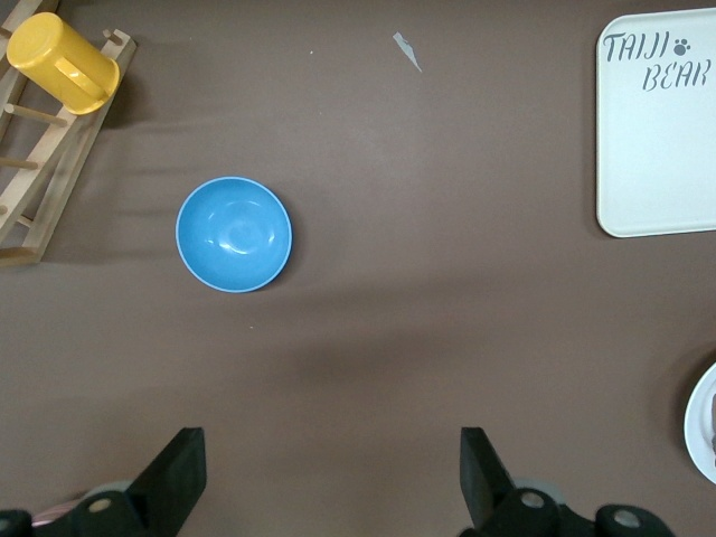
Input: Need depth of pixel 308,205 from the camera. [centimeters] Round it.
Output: About 55 centimeters from the camera.
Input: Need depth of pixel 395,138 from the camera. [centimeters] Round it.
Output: About 54 centimeters from the camera.
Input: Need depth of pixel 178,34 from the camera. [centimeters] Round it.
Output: About 52 centimeters from the camera.
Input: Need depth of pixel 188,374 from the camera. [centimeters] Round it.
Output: About 58 centimeters from the camera.
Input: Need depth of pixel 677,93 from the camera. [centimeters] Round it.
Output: About 53 centimeters from the camera.
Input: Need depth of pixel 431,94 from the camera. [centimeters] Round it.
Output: About 53 centimeters from the camera.
